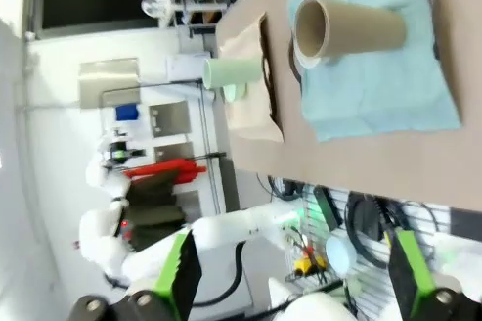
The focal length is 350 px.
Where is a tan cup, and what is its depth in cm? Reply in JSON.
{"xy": [349, 27], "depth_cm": 45.2}
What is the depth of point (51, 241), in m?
3.84
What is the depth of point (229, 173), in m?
4.46
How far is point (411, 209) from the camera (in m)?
0.77
